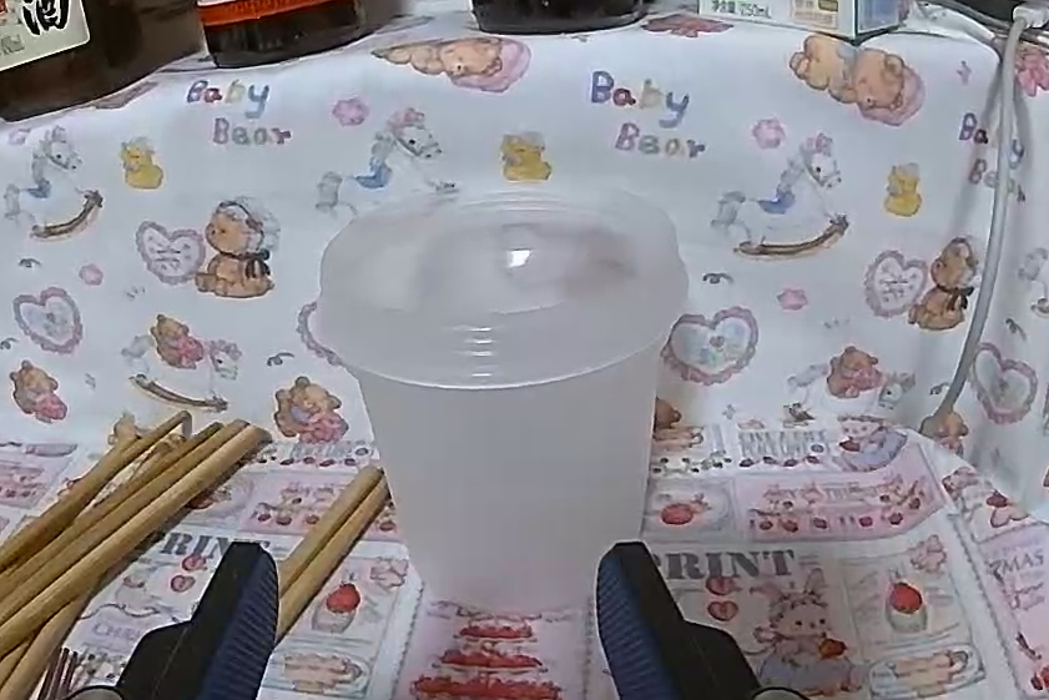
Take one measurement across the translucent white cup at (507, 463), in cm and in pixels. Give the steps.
Actual size ≈ 13.0 cm
Endpoints: (497, 194), (513, 611)
Apparent size = √((513 - 497)² + (611 - 194)²) = 417 px
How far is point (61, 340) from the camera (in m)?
0.296
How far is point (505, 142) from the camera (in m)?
0.233
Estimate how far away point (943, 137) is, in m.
0.210
